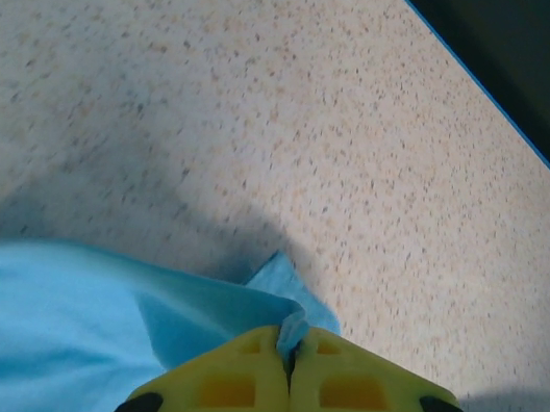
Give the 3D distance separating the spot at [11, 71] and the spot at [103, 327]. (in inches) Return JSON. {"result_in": 4.4}
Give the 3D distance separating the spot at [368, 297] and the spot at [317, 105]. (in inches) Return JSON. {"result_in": 5.1}
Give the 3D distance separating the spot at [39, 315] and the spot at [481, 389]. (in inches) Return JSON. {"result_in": 13.5}
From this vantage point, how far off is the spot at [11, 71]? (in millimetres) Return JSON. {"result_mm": 164}
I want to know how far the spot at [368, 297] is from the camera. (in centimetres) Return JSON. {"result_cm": 27.0}
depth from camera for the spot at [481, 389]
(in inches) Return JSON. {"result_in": 13.4}
